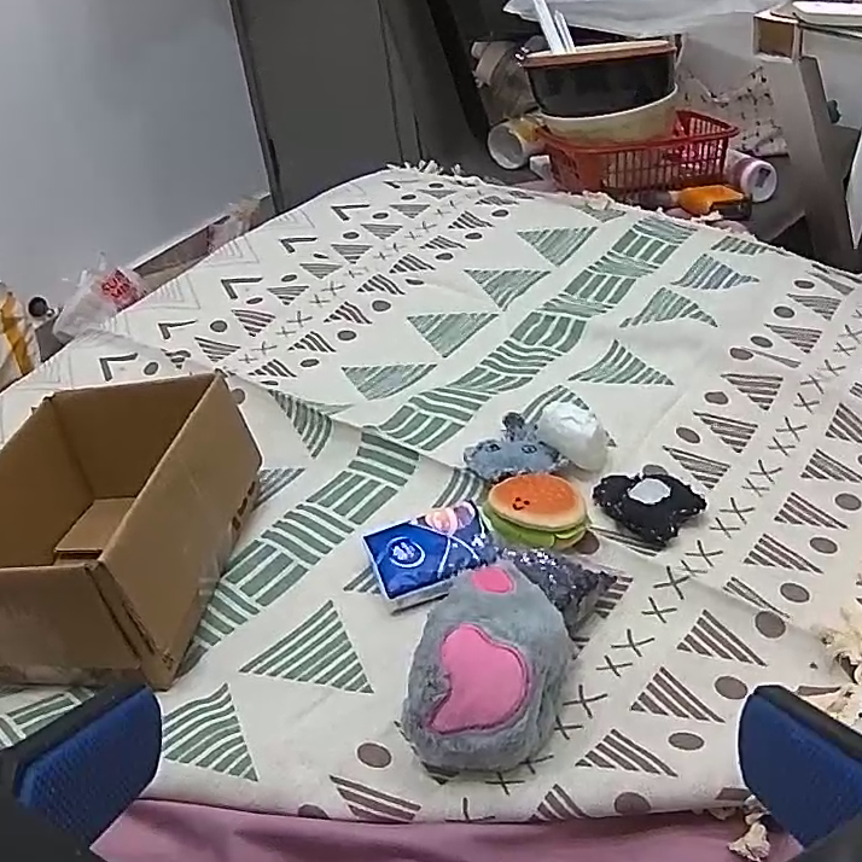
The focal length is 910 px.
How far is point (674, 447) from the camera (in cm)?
59.7
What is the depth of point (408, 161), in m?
1.727
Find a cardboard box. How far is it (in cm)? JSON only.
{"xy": [109, 469], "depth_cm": 64.1}
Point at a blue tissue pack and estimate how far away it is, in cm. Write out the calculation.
Pixel: (418, 555)
Edge pixels: (377, 574), (490, 534)
Size in pixels = √((490 - 377)² + (574 - 534)²) = 120 px
True size ≈ 7.0 cm
Depth = focal length · true size / size in pixels = 910 · 7.0 / 120 = 53.1 cm
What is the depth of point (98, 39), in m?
1.563
